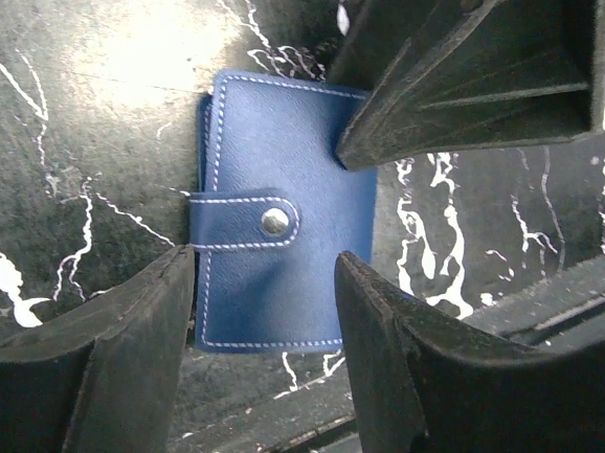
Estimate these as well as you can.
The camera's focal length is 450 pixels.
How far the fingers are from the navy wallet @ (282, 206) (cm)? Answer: It's 2.6 cm.
